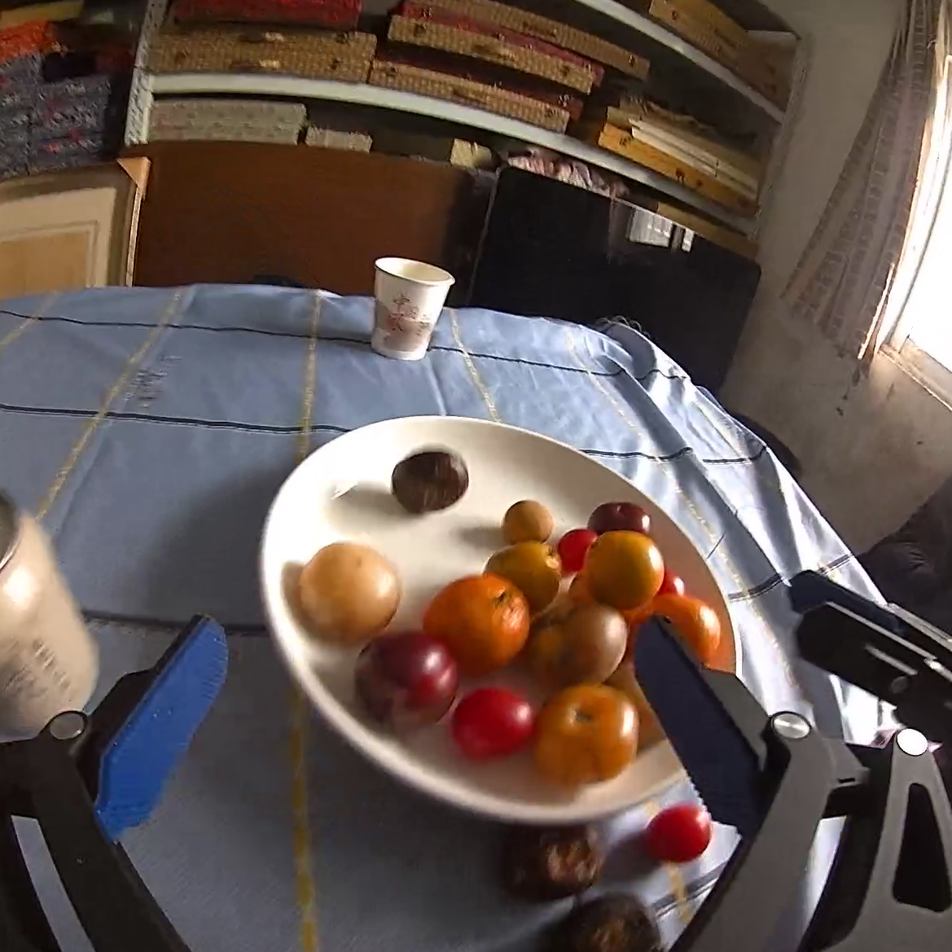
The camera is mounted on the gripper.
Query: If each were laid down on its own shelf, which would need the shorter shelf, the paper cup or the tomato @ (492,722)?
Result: the tomato
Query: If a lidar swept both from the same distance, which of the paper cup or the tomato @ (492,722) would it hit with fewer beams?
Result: the tomato
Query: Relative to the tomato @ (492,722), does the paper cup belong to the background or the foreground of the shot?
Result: the background
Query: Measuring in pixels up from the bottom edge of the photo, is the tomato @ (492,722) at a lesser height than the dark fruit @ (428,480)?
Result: yes
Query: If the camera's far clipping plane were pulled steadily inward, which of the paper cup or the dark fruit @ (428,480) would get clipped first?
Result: the paper cup
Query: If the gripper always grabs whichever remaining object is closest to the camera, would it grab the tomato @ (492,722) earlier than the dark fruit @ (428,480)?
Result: yes
